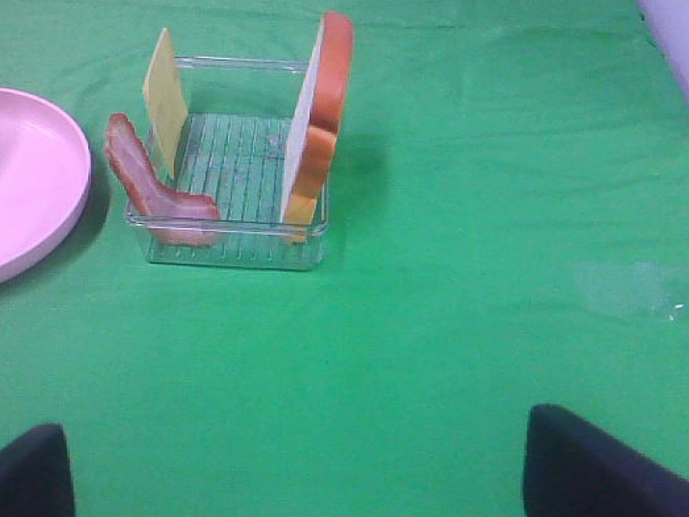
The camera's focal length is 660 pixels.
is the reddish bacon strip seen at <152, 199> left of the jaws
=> yes
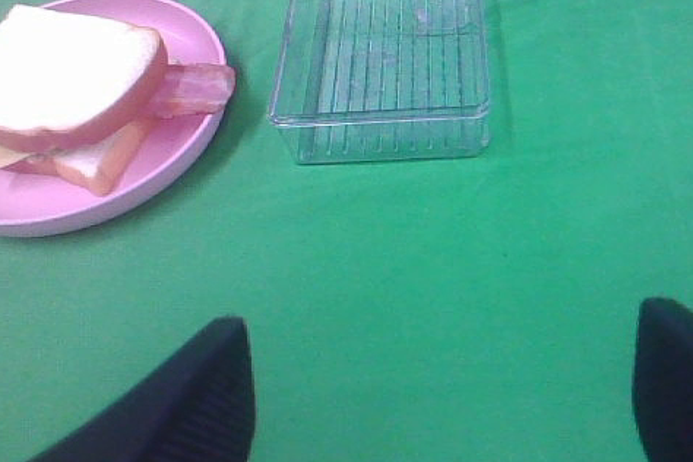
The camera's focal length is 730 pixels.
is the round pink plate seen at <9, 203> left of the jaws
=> yes
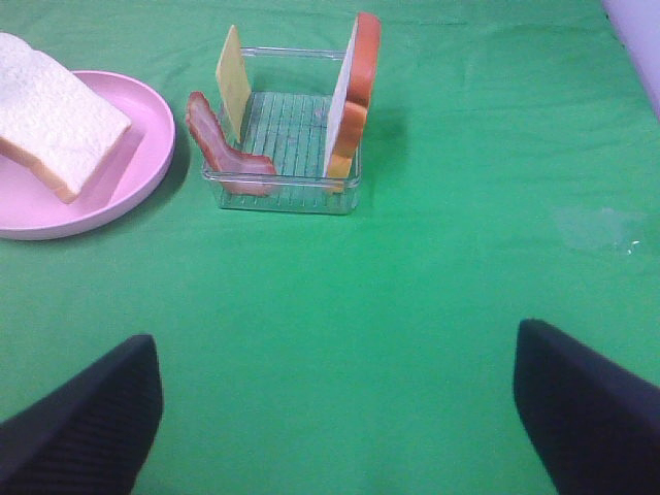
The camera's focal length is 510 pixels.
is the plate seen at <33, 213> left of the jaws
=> yes
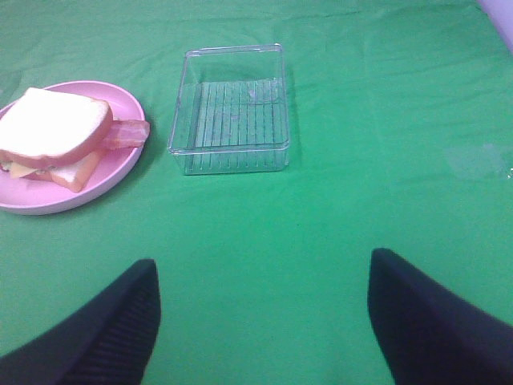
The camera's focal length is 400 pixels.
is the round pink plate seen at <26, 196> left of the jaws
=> yes
